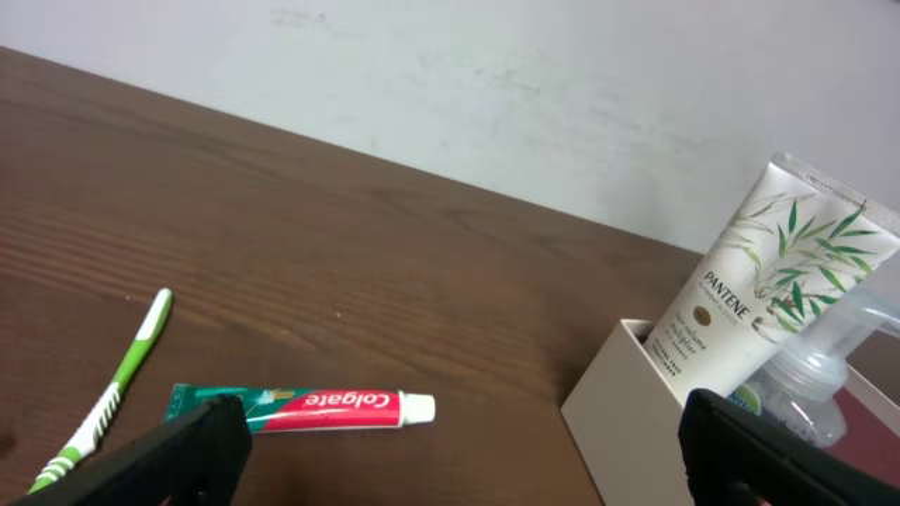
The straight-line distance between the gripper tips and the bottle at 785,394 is 232 millimeters.
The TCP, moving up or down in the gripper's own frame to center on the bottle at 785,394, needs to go 100 millimeters down.
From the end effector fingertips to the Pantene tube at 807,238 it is 204 millimeters.
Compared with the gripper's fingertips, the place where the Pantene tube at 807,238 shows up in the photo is higher.
